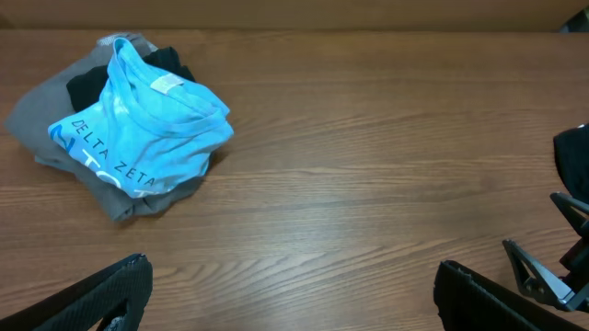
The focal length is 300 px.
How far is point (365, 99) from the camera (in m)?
0.68
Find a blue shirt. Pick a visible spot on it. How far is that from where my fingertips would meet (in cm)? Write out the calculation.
Where the fingertips would meet: at (292, 271), depth ≈ 9.5 cm
Blue shirt: at (144, 137), depth ≈ 40.9 cm
Forward = object depth - fingertip depth = 40.9 - 9.5 = 31.4 cm
Right of the fingertips ≈ -20.8 cm
Down from the fingertips ≈ -7.3 cm
Straight-line distance = √(forward² + right² + down²) = √(31.4² + (-20.8)² + (-7.3)²) = 38.4 cm
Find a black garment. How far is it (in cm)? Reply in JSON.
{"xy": [85, 86], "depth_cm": 45.1}
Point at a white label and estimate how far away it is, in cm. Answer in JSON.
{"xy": [168, 81], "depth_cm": 44.6}
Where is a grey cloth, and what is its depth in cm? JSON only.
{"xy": [43, 106], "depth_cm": 45.5}
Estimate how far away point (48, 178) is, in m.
0.52
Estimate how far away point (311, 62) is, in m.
0.70
